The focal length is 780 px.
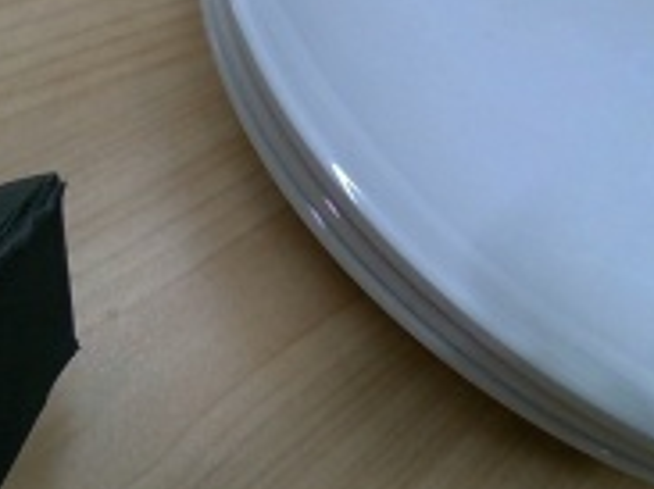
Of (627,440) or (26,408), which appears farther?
(627,440)

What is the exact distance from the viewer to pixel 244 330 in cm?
12.6

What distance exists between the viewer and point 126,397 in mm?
115

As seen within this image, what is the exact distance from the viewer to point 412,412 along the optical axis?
128mm

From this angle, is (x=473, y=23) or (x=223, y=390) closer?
(x=223, y=390)

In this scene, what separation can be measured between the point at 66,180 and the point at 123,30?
38 mm

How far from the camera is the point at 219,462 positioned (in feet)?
0.38

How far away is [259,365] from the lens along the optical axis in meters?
0.12

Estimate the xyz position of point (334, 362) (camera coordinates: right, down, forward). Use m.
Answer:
(0.001, 0.019, 0.128)

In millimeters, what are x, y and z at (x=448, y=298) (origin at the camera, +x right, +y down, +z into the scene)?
(17, 7, 110)

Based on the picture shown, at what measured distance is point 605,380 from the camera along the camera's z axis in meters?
0.12

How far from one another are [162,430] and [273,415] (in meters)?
0.02

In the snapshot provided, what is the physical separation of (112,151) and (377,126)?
1.85 inches

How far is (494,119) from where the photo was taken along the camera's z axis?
5.86 inches

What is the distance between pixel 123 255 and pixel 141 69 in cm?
4.1

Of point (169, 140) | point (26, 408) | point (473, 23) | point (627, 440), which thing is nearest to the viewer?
point (26, 408)

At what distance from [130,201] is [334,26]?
50 millimetres

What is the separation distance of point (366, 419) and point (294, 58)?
58mm

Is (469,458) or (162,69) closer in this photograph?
(469,458)

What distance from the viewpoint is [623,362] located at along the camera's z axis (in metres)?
0.11

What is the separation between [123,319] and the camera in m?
0.12

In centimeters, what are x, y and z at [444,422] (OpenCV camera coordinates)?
(1.9, 2.9, 12.9)

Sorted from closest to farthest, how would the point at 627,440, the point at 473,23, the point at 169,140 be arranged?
1. the point at 627,440
2. the point at 169,140
3. the point at 473,23
